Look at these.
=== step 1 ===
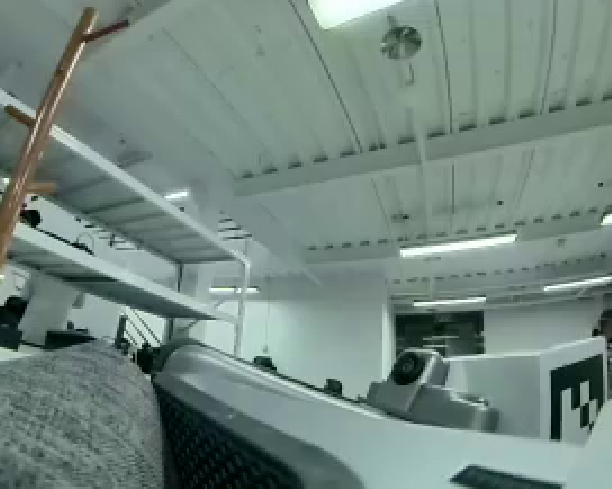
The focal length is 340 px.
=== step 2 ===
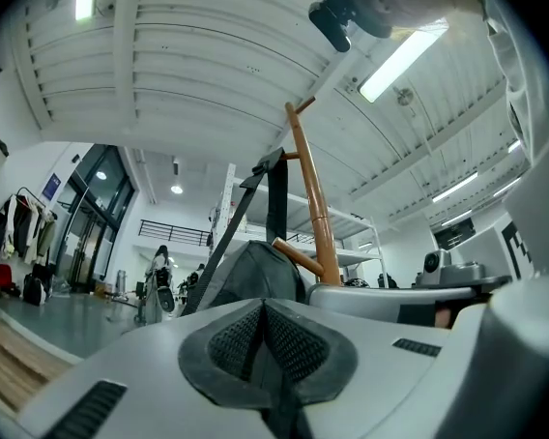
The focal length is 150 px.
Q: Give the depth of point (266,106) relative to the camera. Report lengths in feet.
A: 4.5 feet
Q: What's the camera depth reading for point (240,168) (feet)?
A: 7.0 feet
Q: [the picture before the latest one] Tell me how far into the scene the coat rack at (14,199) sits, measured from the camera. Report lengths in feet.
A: 1.1 feet
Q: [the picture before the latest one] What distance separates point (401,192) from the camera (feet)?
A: 11.4 feet
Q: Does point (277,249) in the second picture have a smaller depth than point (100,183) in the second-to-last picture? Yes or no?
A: Yes
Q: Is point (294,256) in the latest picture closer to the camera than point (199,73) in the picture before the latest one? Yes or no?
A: Yes
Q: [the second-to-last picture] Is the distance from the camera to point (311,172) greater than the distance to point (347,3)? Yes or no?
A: Yes
